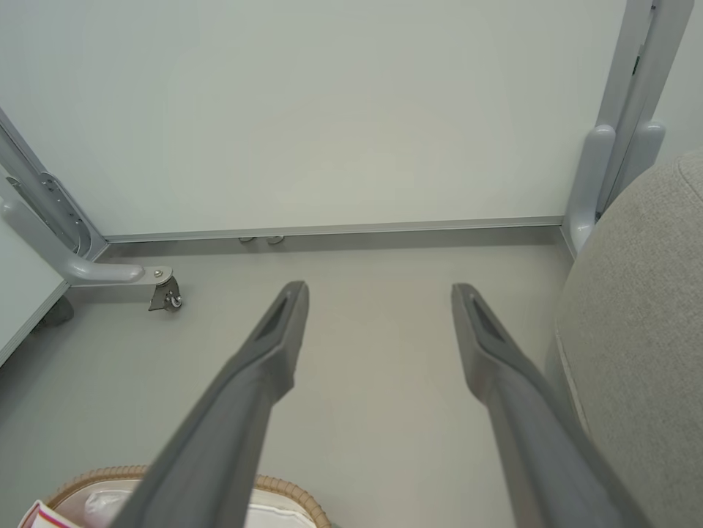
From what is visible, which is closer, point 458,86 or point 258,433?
point 258,433

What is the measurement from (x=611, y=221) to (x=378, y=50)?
0.36m

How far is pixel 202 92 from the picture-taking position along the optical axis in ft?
1.79

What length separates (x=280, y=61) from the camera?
19.66 inches

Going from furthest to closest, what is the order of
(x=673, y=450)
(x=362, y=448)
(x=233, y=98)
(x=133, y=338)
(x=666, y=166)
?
(x=133, y=338)
(x=233, y=98)
(x=362, y=448)
(x=666, y=166)
(x=673, y=450)

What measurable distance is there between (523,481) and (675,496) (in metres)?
0.23

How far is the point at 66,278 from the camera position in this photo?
687 mm

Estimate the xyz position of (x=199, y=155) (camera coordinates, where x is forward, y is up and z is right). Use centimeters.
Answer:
(62.2, 18.6, -25.9)

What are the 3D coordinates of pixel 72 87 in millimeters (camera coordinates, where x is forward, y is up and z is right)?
(568, 278, -440)

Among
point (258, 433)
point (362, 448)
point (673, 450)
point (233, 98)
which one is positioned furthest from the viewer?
point (233, 98)

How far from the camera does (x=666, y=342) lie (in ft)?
0.71

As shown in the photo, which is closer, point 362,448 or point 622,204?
point 622,204

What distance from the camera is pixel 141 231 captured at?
77.0 cm

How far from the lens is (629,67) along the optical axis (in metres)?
0.44

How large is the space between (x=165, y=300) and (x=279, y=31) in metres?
0.49

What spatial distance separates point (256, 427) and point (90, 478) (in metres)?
0.39

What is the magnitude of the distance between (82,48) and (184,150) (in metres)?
0.19

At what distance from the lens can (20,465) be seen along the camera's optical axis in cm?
53.1

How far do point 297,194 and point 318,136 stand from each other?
121mm

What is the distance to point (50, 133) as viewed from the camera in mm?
633

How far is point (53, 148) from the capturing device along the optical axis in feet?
2.14

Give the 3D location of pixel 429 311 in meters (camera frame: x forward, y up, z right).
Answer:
(0.600, -0.080, 0.132)

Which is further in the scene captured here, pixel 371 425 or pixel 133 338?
pixel 133 338
